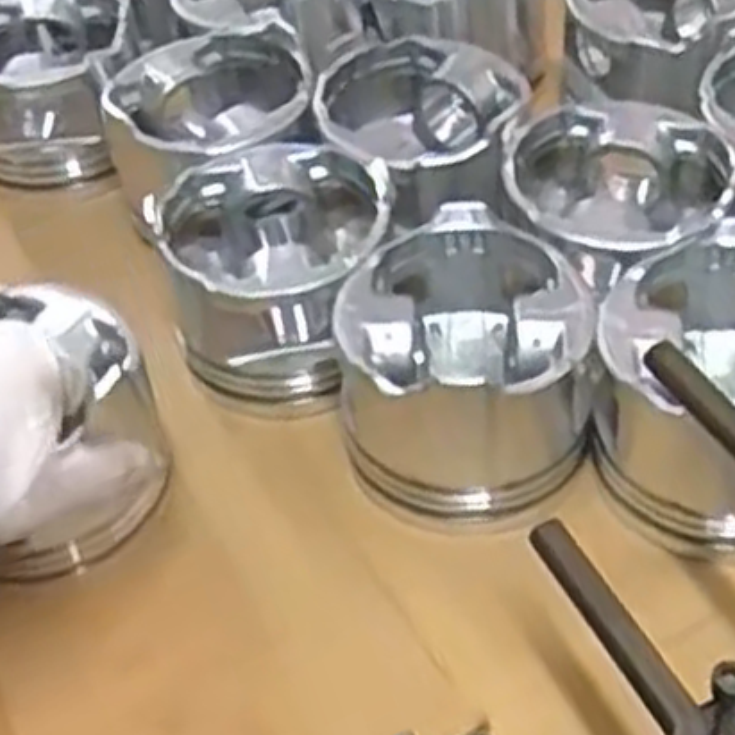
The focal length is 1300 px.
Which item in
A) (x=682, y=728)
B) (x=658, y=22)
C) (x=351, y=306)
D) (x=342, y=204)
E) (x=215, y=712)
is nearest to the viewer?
(x=682, y=728)

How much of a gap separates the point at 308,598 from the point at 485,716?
0.272 ft

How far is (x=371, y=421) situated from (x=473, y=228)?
0.334ft

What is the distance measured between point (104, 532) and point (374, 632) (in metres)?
0.11

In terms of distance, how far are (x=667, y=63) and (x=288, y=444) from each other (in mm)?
278

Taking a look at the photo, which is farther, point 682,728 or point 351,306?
point 351,306

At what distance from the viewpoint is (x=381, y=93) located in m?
0.66

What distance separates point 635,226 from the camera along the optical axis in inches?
21.31

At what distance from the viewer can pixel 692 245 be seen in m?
0.52

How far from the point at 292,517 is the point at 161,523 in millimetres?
55

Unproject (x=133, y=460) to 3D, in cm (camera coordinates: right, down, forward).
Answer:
(-8.7, 3.4, 48.3)

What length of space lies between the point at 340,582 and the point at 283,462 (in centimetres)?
7.0

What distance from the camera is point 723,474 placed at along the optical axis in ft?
1.61

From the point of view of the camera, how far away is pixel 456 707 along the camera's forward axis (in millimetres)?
467

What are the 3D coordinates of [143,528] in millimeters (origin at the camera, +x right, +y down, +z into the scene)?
(-91, 66, 533)

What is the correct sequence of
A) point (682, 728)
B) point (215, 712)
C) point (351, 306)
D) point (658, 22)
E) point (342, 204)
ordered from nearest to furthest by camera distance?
point (682, 728)
point (215, 712)
point (351, 306)
point (342, 204)
point (658, 22)

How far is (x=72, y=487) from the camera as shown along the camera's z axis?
1.457ft

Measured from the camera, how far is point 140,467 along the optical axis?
489 millimetres

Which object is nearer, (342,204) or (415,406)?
(415,406)

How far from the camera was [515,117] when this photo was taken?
576 mm

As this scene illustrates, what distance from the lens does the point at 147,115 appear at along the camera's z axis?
25.74 inches

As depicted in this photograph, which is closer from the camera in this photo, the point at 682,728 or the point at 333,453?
the point at 682,728

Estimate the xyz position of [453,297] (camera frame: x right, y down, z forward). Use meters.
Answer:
(0.037, -0.030, 0.558)
